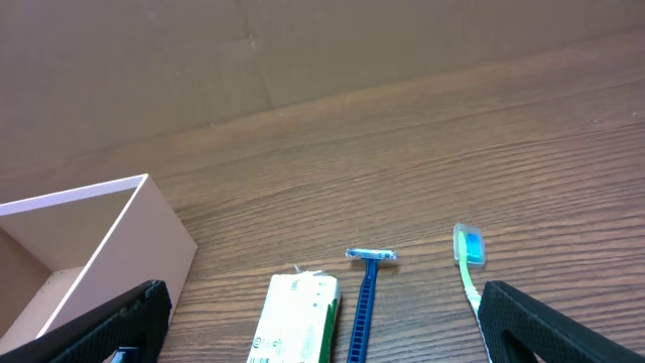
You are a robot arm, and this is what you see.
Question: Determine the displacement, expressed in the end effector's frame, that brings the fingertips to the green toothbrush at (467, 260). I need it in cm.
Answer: Go 12.0 cm to the right, 10.0 cm down and 14.5 cm forward.

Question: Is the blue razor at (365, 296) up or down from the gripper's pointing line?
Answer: To aim directly at the blue razor at (365, 296), the end effector must shift, in its own frame, down.

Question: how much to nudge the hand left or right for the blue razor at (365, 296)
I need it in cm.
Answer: 3.6 cm to the right, approximately.

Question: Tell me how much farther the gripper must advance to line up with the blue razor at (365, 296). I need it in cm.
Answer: Something like 12.6 cm.

